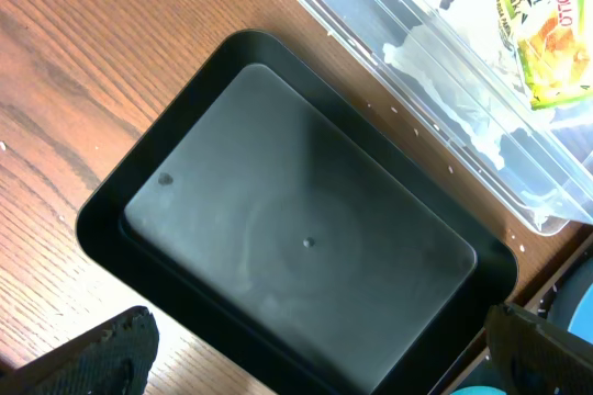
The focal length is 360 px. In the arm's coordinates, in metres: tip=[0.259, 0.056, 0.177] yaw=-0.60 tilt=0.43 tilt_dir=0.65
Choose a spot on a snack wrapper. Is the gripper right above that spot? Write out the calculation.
Snack wrapper: at (549, 27)
Going straight down, the gripper lands at: (284, 228)
Gap right in the image ≈ 0.176 m
Gap up in the image ≈ 0.143 m
Image right, in the arm's axes = (cos(yaw), sin(yaw)) = (cos(-0.60), sin(-0.60)) = (0.825, -0.565)
Image up, in the arm's axes = (-sin(yaw), cos(yaw)) = (0.565, 0.825)
Move = gap right * image right + gap up * image up = 0.176 * (0.825, -0.565) + 0.143 * (0.565, 0.825) = (0.226, 0.019) m
Target = tip + move = (0.259, 0.056) + (0.226, 0.019) = (0.485, 0.075) m
Distance to move = sqrt(0.226^2 + 0.019^2) = 0.227 m
Lined up (within 0.02 m)? 0.227 >= 0.02, so no
